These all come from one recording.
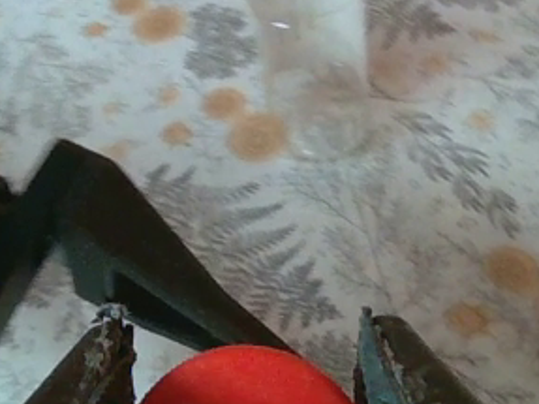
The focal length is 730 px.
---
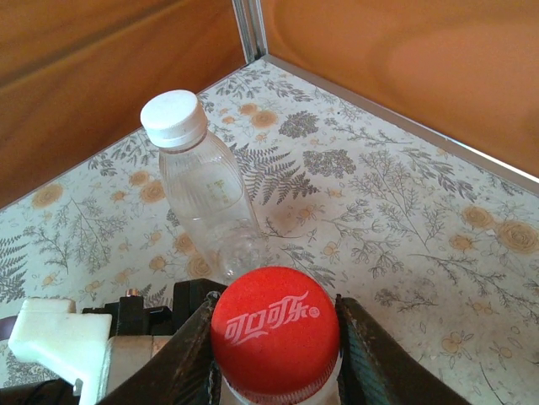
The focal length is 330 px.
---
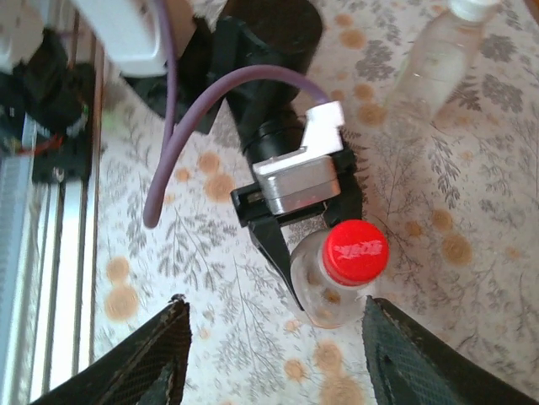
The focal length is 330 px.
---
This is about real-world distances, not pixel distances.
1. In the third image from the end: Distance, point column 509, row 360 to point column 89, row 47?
Just about 370 millimeters.
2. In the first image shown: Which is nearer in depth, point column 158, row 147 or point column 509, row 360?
That would be point column 509, row 360.
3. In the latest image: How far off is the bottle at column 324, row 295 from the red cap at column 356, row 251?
It comes to 83 millimeters.
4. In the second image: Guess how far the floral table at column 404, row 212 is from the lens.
About 368 millimeters.
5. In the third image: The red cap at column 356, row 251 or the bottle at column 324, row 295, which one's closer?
The red cap is closer.
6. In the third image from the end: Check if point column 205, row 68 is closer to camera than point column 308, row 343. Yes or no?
no
